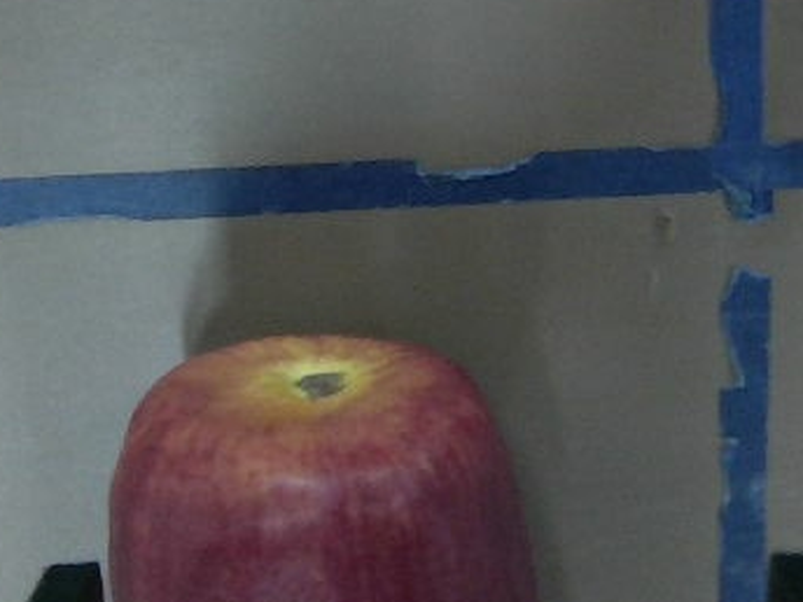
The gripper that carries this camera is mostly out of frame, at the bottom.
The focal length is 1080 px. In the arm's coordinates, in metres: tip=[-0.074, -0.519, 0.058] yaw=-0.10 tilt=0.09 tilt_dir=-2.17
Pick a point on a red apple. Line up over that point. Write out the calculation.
Red apple: pixel (325, 584)
Spot straight below the gripper: (428, 576)
Error right in the image: about -0.015 m
Error up in the image: about 0.000 m
Image right, in the arm's axes = (cos(yaw), sin(yaw)) = (cos(-0.10), sin(-0.10)) = (0.995, -0.100)
Image up, in the arm's axes = (-sin(yaw), cos(yaw)) = (0.100, 0.995)
Move = error right * image right + error up * image up = -0.015 * (0.995, -0.100) + 0.000 * (0.100, 0.995) = (-0.015, 0.002) m
Target = tip + move = (-0.074, -0.519) + (-0.015, 0.002) = (-0.089, -0.517) m
Distance to move = sqrt((-0.015)^2 + 0.002^2) = 0.015 m
Lined up already (within 0.02 m)? 0.015 < 0.02, so yes
